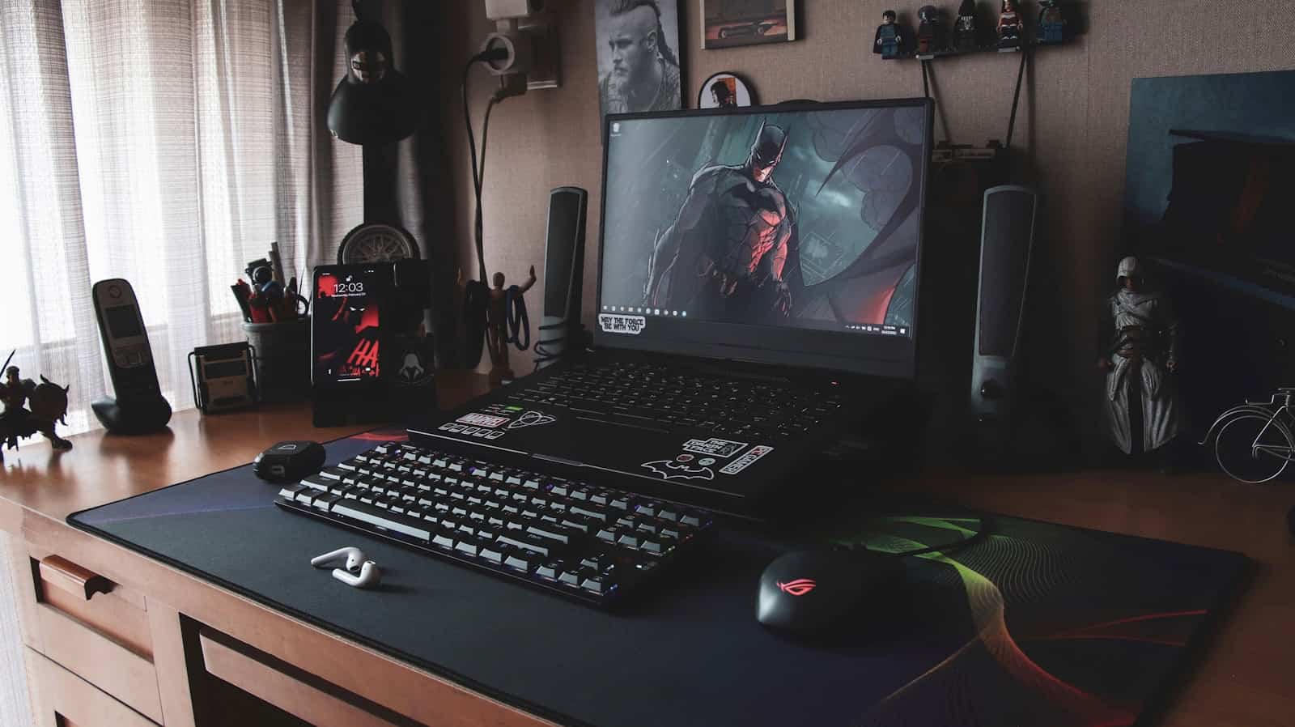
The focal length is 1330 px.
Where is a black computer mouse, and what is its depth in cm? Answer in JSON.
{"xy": [825, 588], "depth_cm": 82.3}
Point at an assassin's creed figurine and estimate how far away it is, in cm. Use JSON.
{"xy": [1141, 364], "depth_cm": 109.8}
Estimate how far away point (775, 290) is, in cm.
119.3
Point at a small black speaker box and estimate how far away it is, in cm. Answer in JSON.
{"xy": [1000, 304], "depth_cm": 111.3}
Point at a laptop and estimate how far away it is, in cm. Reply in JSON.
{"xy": [728, 304], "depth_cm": 122.1}
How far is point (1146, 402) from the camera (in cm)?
109.3
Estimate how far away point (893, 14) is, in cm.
119.4
